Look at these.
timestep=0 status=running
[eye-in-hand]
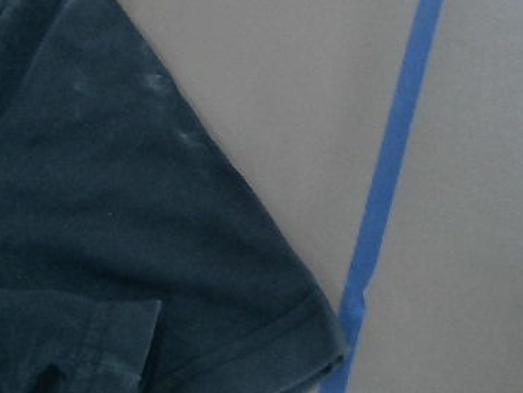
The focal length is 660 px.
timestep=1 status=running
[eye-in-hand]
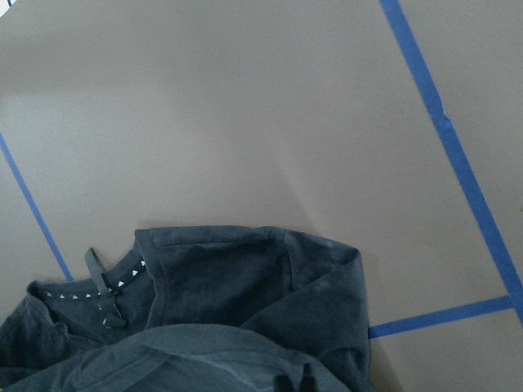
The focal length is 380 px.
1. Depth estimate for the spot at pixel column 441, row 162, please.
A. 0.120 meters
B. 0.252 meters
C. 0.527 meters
B
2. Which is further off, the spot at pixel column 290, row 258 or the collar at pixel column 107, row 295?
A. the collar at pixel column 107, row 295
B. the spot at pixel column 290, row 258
A
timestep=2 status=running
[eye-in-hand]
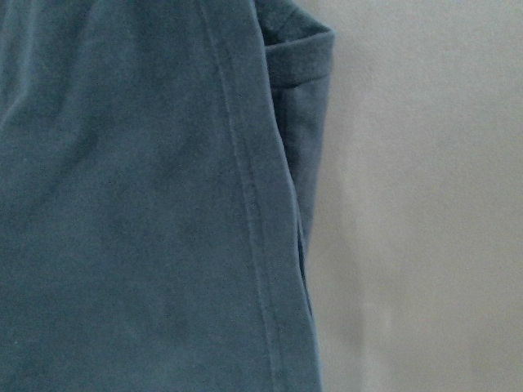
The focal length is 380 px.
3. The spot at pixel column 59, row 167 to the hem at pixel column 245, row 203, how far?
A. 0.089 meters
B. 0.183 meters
A
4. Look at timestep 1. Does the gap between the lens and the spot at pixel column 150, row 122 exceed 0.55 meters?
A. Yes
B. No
B
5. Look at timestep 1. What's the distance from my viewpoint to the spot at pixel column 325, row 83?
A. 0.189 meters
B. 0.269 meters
B
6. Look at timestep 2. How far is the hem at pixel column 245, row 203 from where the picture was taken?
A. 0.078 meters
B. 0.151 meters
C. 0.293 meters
B
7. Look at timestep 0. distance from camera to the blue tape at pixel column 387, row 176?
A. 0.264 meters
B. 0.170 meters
A
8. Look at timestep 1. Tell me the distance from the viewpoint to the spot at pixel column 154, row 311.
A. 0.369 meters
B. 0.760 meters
A
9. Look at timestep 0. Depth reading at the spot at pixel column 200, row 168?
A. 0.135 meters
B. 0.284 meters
B
